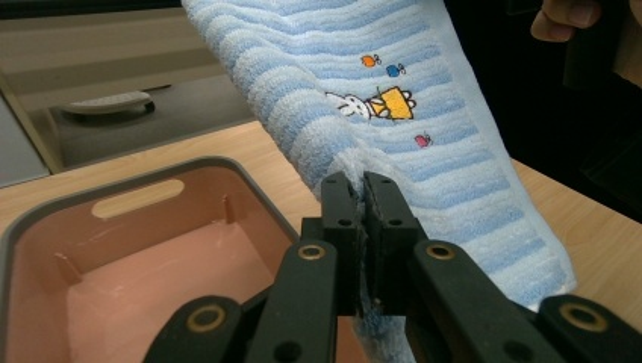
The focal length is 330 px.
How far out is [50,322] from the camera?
26.0 centimetres

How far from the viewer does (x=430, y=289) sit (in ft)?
0.20

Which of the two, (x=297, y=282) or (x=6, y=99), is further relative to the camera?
(x=6, y=99)

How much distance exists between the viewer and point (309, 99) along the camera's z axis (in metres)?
0.14

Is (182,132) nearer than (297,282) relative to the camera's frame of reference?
No

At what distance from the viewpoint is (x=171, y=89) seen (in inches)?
79.50

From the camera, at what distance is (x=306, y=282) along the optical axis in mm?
61

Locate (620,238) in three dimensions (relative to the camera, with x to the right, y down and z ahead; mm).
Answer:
(366, 69, 400)

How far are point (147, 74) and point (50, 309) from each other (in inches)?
49.47

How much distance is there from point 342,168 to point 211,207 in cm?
29.0

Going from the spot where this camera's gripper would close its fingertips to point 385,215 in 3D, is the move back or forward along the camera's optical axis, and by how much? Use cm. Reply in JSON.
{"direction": "back", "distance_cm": 3.1}

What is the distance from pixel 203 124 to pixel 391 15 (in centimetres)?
165.3

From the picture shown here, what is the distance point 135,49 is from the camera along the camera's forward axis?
123.3cm

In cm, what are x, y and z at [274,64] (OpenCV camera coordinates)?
(-2.1, -5.3, 14.8)

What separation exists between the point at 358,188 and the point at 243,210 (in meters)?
0.26

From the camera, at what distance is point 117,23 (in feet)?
3.81

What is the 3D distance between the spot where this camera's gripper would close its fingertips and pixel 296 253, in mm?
47

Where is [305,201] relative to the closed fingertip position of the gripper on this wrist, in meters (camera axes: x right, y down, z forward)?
(-0.031, 0.019, 0.315)

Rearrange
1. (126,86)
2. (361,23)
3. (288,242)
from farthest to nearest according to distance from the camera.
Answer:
1. (126,86)
2. (288,242)
3. (361,23)

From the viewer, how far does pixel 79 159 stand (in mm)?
1440

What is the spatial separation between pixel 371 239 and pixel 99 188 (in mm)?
304

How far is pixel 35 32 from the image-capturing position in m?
1.05

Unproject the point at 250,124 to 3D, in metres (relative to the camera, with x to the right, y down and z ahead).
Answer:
(-0.125, -0.101, 0.580)

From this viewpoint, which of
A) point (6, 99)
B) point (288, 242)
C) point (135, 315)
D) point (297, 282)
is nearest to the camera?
point (297, 282)

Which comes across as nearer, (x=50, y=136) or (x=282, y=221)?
(x=282, y=221)

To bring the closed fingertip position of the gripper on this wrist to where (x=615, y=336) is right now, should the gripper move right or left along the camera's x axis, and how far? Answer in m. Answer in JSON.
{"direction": "right", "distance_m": 0.035}

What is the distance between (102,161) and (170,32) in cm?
64.3
